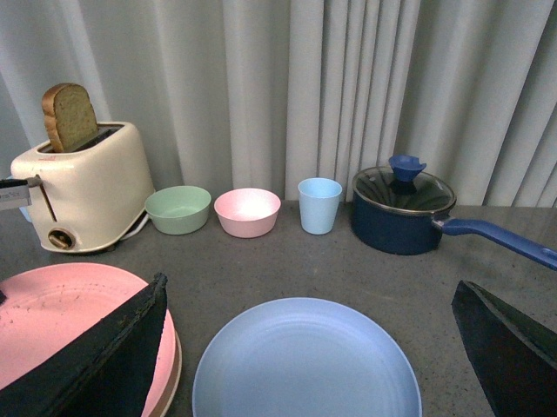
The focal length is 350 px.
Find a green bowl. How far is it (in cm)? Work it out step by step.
Position in the image: (177, 208)
Endpoints: (146, 210), (208, 210)
Apparent size = 208 - 146 = 62 px
True size ≈ 10.9 cm
Depth = focal length × true size / apparent size = 350 × 10.9 / 62 = 61.5 cm
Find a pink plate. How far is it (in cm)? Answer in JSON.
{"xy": [55, 301], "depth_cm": 42.7}
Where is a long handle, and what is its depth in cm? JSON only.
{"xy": [451, 226], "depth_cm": 50.8}
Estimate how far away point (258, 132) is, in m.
0.644
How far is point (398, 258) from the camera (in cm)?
55.6
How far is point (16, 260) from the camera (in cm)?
54.6
